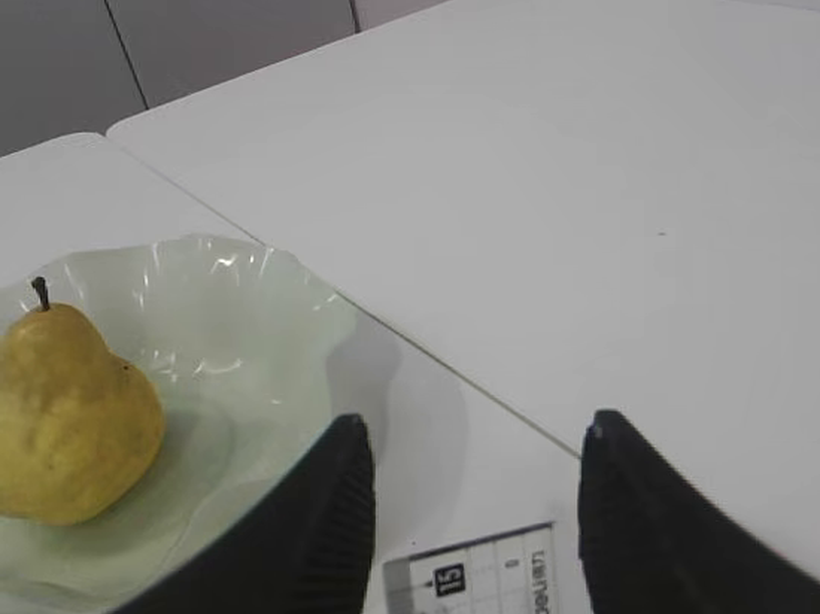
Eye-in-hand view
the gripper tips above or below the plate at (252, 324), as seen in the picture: Below
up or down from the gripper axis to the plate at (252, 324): Down
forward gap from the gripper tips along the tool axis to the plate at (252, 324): 24 cm
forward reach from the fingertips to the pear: 15 cm
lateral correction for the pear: Left
